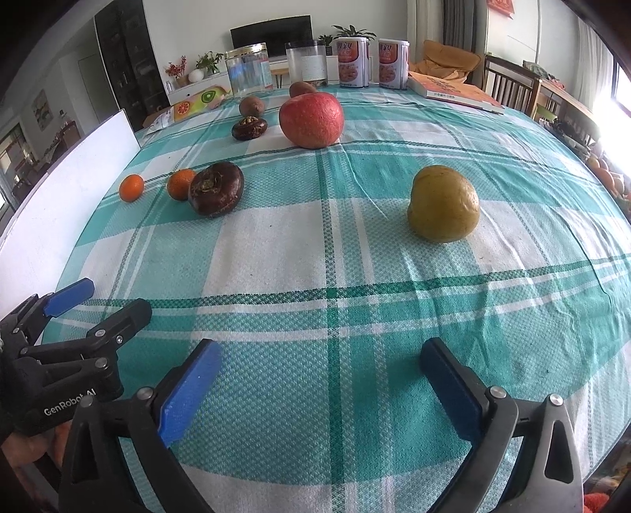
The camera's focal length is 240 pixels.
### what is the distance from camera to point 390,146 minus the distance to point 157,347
Point 390,146 sits 4.0 inches further back.

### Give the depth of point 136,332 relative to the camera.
Looks like 4.4 inches.

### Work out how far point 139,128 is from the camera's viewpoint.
82.6 inches, roughly.

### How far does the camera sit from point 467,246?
Maybe 5.6 inches.

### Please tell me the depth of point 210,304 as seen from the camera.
The depth is 5.2 inches.

